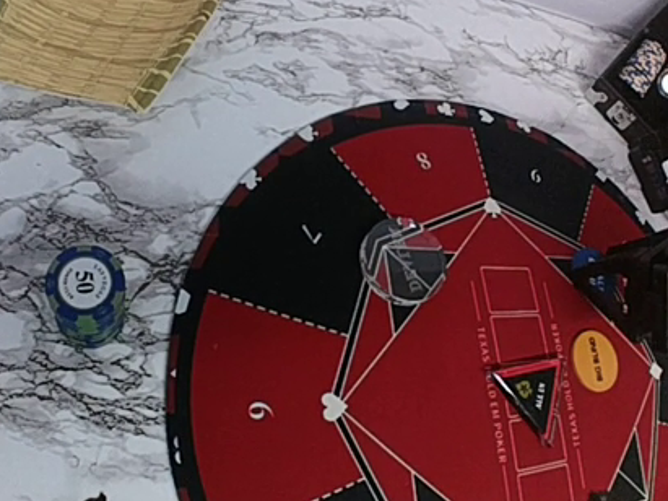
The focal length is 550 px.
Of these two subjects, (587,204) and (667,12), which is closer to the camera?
(587,204)

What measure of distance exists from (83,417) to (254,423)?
0.10 m

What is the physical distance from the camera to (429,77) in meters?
0.46

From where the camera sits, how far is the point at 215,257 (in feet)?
1.07

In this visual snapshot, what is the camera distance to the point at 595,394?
376 millimetres

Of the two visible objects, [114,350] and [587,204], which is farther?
[587,204]

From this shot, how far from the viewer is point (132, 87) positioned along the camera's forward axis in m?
0.33

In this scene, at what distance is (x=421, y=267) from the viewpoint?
365 mm

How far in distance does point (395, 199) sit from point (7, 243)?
26.1 cm

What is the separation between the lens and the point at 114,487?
10.09 inches

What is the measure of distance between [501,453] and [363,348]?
0.382 feet

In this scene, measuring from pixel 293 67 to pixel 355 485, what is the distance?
30.5 cm

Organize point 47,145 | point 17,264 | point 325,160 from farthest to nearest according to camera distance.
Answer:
point 325,160
point 47,145
point 17,264

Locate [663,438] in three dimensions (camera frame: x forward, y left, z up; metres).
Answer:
(0.380, -0.272, -0.156)

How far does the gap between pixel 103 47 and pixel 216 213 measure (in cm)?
15.0

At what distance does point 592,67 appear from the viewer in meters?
0.57

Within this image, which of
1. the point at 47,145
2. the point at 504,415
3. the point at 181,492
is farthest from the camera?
the point at 504,415

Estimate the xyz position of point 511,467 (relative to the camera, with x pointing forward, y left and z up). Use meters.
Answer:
(0.329, -0.116, -0.143)

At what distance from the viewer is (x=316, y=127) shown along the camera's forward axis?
1.290 feet

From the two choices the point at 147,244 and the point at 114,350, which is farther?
the point at 147,244

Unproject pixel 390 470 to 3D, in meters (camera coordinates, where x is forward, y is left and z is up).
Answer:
(0.306, -0.033, -0.130)

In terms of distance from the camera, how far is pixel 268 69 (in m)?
0.41

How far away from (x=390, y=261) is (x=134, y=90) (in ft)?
0.66
